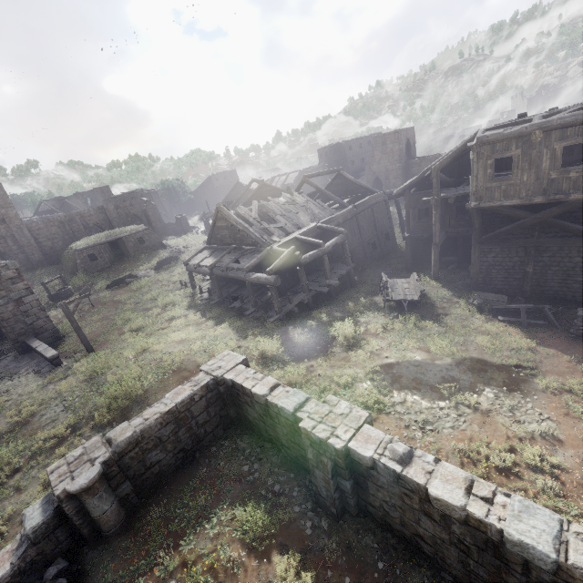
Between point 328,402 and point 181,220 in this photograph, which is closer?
point 328,402

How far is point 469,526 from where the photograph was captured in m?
5.11

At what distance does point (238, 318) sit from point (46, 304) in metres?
19.9

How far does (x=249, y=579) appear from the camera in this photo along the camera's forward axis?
255 inches

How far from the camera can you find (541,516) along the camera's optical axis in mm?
4668

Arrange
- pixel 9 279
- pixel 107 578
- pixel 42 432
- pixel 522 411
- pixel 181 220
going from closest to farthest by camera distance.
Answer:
pixel 107 578 < pixel 522 411 < pixel 42 432 < pixel 9 279 < pixel 181 220

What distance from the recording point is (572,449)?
27.0 ft

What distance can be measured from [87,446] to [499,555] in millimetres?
9774

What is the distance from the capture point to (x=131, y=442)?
27.1ft

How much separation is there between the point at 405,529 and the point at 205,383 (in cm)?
673

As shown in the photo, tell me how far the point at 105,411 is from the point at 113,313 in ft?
44.8

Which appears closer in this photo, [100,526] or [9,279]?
[100,526]

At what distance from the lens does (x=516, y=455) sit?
826 centimetres

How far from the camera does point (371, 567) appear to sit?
6395mm

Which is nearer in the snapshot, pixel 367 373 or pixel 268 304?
pixel 367 373

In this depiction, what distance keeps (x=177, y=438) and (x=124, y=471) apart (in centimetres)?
156

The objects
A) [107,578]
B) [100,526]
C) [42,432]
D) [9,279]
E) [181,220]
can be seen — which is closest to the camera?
[107,578]

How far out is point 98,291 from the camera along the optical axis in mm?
27547

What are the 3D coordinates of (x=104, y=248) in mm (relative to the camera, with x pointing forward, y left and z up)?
(32250, 20711, 4787)

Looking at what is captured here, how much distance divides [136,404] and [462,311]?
54.9 feet

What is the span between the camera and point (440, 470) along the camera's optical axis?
18.5 feet

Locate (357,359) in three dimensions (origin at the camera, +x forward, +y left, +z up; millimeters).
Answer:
(13328, -3020, -3103)

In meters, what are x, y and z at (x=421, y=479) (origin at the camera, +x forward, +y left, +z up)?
(5.56, -2.48, -3.59)
